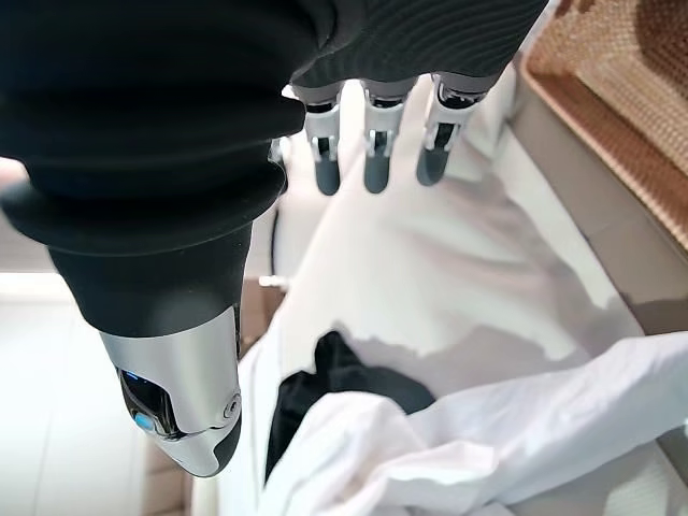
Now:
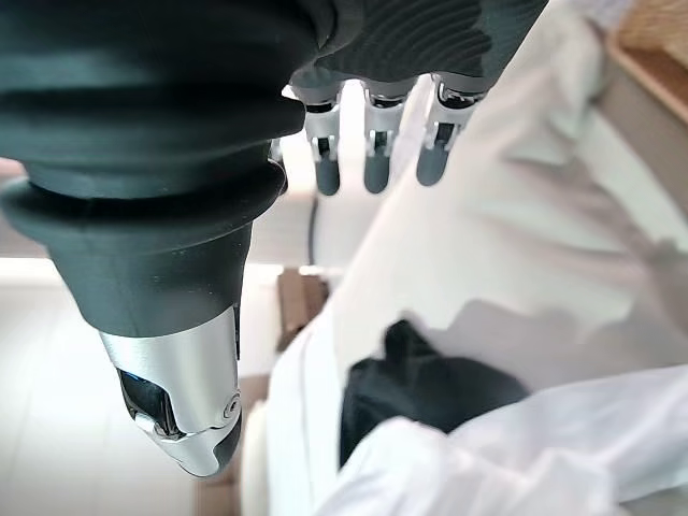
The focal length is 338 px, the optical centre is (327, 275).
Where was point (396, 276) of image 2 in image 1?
[330, 287]
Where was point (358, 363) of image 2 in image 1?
[289, 378]
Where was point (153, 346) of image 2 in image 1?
on the gripper
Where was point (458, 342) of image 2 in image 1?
[378, 352]
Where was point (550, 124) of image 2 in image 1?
[468, 143]
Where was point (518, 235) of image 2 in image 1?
[435, 248]
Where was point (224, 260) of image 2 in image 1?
on the gripper
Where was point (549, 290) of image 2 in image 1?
[459, 300]
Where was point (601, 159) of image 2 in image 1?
[512, 177]
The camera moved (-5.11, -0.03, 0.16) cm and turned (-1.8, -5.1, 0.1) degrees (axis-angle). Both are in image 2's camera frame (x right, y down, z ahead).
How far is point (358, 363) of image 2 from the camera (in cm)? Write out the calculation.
Same point in image 1: (289, 378)
Lens distortion: small
With the camera's turn undone = (289, 378) rotated by (1.8, 5.1, -0.1) degrees = (320, 366)
Shift in x = 320 - 358 = -38 px
Pixels from centre = 320 - 327 = -7 px
Depth = (focal length · move right - pixels from centre · move ahead) / shift = (338 · (-5.11) - (-7) · 0.16) / (-38) = (-1727.18 - (-1.12)) / (-38) = -1726.06 / (-38) = 45.4 cm
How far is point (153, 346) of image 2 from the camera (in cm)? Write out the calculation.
Same point in image 1: it moves with the camera, so can't triangulate
Depth ≈ 7.7 cm
